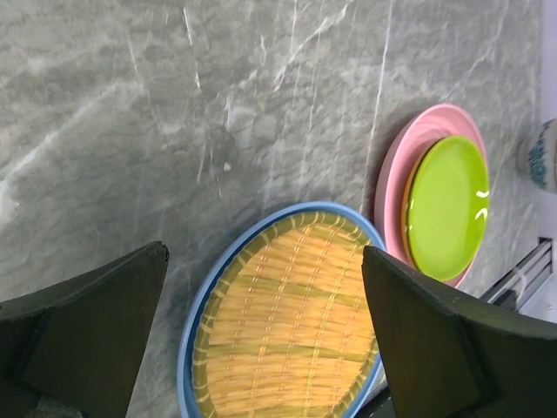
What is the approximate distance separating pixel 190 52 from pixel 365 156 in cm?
17.3

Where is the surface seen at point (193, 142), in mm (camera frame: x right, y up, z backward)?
(-52, 43, -212)

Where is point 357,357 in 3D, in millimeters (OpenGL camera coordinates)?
(69, -126, -292)

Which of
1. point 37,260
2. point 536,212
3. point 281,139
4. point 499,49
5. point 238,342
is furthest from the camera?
point 536,212

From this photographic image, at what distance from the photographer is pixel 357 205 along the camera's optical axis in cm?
30.7

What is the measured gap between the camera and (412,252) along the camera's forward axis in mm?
322

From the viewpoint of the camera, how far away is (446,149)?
1.123 ft

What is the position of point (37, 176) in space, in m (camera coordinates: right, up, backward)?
(-0.118, 0.017, -0.166)

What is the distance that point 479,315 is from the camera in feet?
0.243

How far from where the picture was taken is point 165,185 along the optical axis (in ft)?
0.668

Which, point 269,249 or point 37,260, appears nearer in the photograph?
point 37,260

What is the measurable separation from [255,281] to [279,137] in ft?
0.344

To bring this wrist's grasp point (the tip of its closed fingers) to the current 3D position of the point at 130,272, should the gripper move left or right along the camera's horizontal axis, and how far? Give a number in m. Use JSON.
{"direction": "left", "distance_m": 0.043}

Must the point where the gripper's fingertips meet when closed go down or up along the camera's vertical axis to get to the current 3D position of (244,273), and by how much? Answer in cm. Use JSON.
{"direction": "down", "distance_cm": 2.2}

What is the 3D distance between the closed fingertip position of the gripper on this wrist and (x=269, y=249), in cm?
7.5

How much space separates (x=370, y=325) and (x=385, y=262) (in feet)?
0.658

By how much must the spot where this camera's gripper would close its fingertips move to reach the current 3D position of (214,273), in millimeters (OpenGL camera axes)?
(-30, -18, -46)

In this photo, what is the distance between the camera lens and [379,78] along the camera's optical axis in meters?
0.310

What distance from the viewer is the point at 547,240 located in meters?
0.645

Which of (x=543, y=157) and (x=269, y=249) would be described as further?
(x=543, y=157)

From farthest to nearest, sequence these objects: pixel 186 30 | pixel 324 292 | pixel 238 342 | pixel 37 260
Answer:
pixel 324 292
pixel 238 342
pixel 186 30
pixel 37 260

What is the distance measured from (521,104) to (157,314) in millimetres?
581

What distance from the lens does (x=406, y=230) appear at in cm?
31.5

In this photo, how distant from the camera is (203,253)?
0.729 ft

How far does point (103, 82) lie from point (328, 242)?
0.588 feet

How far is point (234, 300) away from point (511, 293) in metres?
0.516

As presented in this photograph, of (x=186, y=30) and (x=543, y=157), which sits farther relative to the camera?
(x=543, y=157)
